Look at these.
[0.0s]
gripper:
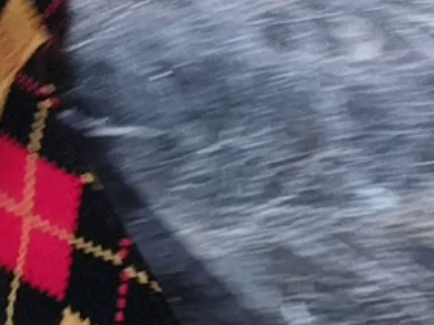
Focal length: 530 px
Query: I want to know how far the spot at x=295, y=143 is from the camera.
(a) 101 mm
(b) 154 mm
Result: b
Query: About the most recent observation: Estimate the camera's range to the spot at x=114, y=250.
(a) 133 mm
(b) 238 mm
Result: a
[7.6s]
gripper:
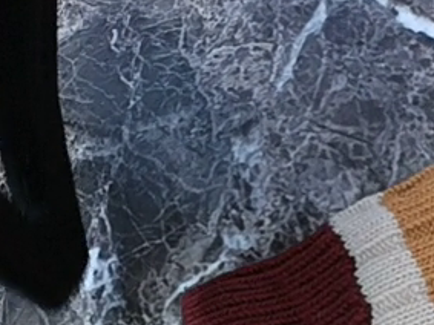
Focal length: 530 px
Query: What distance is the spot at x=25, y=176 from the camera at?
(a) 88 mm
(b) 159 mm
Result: a
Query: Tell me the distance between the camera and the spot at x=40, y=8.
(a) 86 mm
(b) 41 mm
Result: a
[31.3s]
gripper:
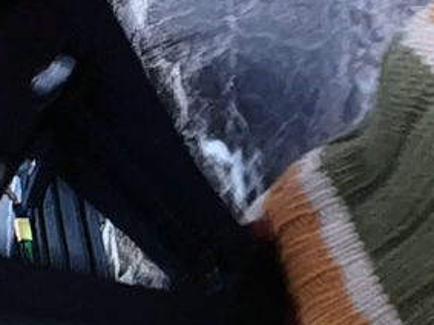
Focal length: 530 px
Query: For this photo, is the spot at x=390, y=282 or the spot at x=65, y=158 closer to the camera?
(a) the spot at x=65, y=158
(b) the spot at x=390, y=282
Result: b
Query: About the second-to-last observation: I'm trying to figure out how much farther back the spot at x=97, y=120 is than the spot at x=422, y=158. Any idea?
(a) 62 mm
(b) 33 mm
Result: a
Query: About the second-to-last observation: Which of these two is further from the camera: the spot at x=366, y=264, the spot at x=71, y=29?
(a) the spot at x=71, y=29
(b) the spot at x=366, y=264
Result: a
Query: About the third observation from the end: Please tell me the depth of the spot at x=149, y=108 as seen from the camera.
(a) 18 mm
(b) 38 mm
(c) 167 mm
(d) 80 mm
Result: c
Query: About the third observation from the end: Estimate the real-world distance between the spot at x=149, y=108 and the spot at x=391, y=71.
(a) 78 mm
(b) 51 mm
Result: a
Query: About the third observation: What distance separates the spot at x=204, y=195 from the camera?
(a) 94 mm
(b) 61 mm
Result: a
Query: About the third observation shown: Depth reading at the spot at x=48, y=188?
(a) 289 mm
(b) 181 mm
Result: a
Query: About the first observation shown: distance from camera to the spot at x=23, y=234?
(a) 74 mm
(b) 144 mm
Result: b
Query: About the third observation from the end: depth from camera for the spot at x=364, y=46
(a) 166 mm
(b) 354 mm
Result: a
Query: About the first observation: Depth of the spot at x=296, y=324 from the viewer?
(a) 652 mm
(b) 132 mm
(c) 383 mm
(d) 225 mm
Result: b
